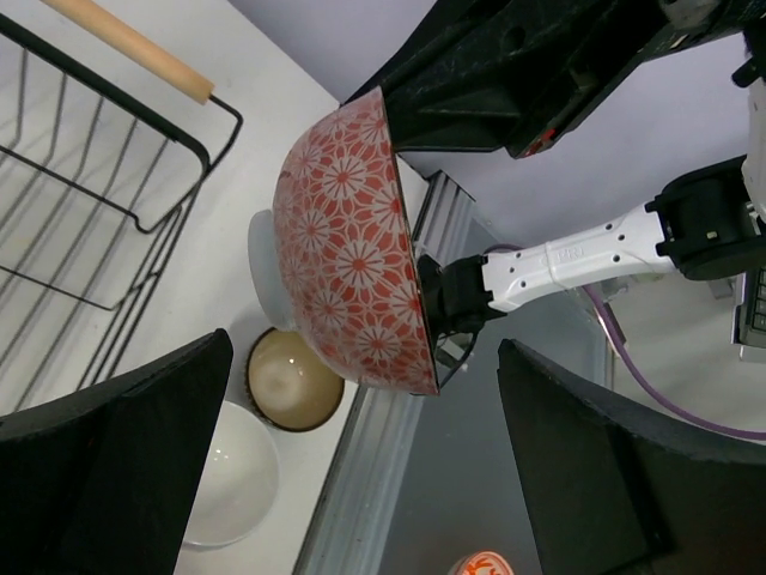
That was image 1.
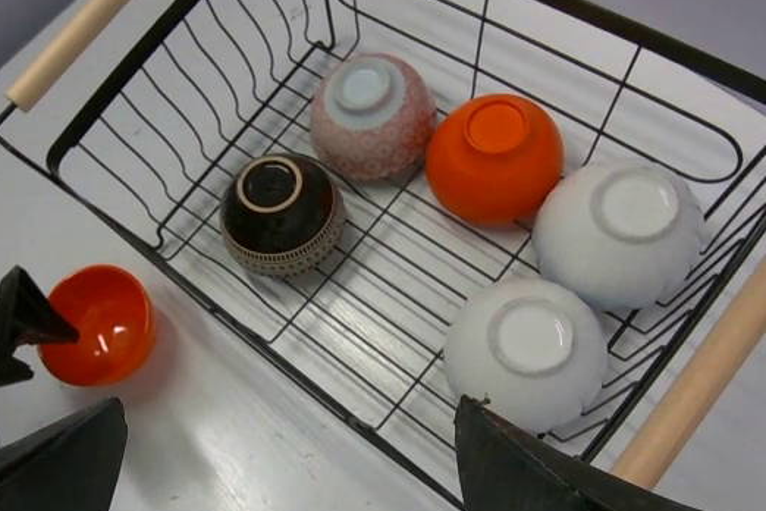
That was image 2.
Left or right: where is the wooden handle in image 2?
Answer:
right
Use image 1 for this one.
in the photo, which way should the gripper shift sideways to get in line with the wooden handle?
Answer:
left
